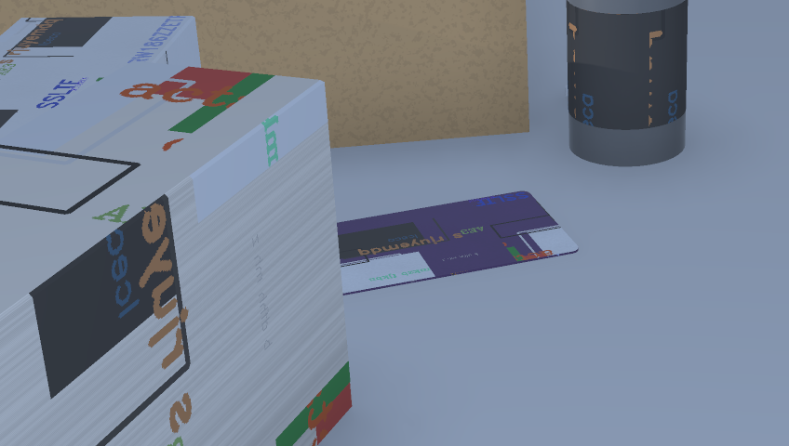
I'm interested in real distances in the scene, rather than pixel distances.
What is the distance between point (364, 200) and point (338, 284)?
15.2cm

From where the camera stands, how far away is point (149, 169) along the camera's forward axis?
362 millimetres

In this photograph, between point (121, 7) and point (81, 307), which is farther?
point (121, 7)

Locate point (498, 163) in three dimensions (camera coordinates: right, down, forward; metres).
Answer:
(0.040, -0.023, 0.608)

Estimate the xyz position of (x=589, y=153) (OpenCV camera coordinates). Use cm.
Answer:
(7.4, -2.6, 60.2)

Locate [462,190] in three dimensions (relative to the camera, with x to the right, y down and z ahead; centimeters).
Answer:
(2.5, -1.2, 58.6)

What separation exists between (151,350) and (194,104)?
0.076m

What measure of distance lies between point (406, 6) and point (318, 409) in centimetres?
22.4

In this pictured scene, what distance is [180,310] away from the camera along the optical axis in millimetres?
360

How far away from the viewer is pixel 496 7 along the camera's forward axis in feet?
2.007

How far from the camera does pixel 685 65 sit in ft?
1.949

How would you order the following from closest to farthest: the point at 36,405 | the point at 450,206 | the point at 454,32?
1. the point at 36,405
2. the point at 450,206
3. the point at 454,32

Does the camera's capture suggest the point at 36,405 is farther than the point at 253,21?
No

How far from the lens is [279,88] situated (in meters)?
0.406

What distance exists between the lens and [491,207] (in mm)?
569

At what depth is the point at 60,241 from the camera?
12.99 inches

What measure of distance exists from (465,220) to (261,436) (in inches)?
6.93

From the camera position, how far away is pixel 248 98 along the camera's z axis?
401mm

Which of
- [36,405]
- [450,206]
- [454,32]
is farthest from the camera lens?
[454,32]

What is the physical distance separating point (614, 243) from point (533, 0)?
0.921 ft

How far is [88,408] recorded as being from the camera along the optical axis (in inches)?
13.06

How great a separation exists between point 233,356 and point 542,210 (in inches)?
8.06

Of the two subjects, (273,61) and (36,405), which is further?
(273,61)
